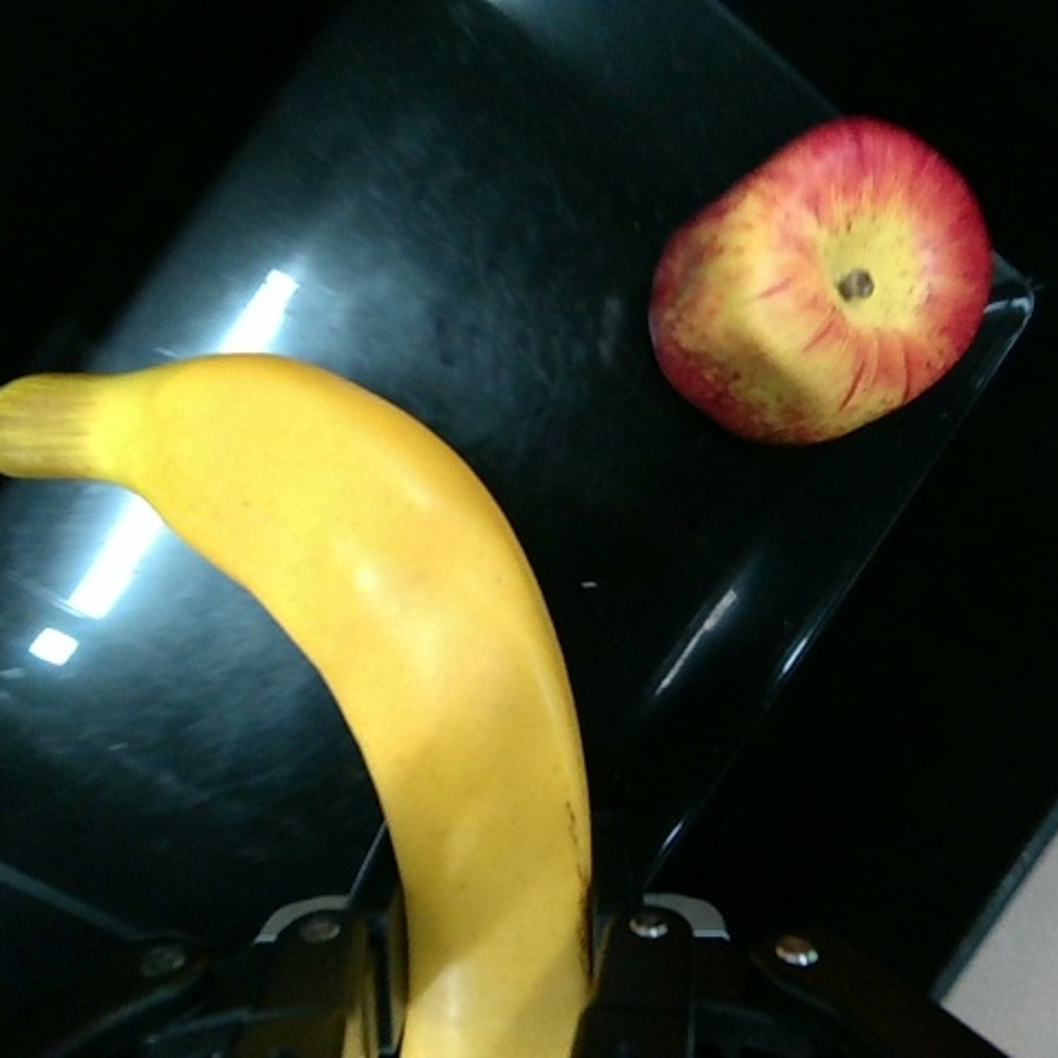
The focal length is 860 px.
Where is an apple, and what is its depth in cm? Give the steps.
Position in the image: (823, 292)
Edge pixels: (740, 182), (909, 400)
Size in pixels = √((909 - 740)² + (400 - 182)²) = 276 px
Actual size ≈ 6.2 cm
Depth = focal length × actual size / size in pixels = 860 × 6.2 / 276 = 19.3 cm
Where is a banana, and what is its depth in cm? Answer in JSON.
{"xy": [314, 490], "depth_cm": 12.8}
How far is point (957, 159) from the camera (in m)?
0.228
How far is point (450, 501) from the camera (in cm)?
13.4
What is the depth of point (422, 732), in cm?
13.0
